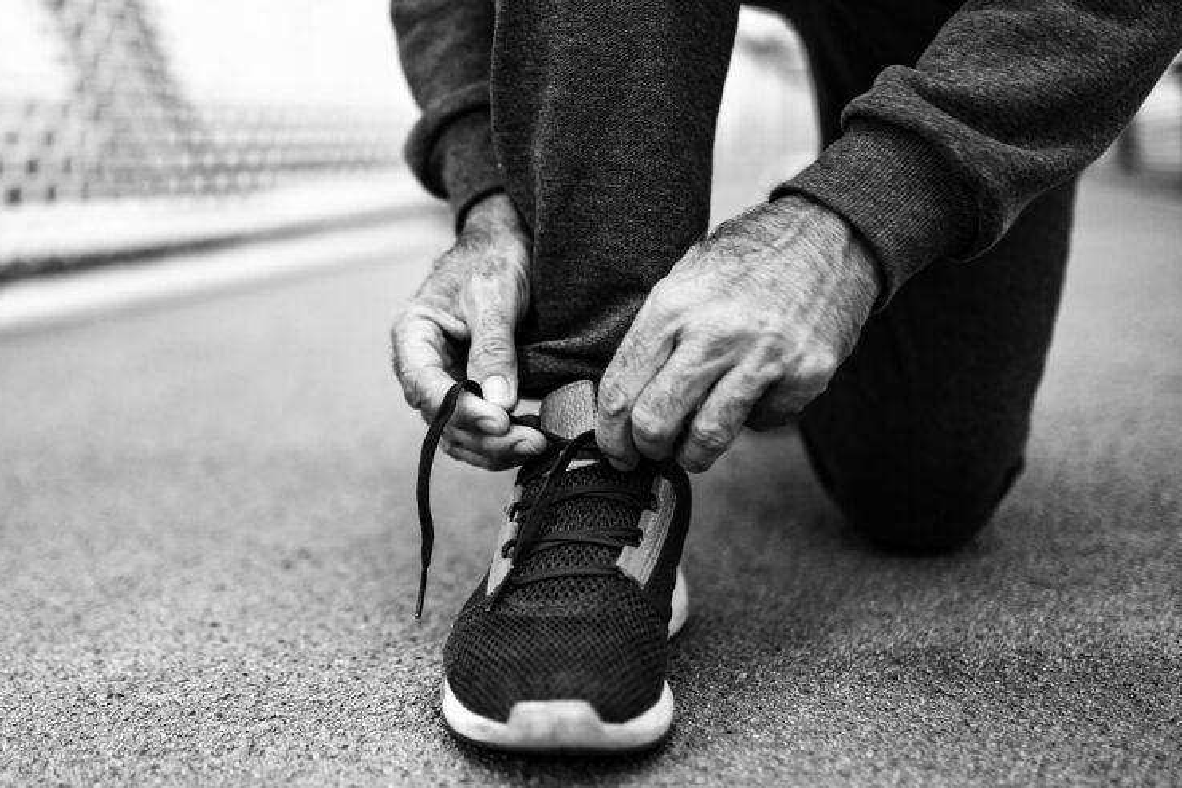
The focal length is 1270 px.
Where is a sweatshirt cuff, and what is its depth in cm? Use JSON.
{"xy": [892, 200], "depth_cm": 61.8}
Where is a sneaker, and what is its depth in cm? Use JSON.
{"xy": [570, 597], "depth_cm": 64.7}
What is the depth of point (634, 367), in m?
0.626
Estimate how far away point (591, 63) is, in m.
0.692
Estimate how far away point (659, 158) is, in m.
0.689
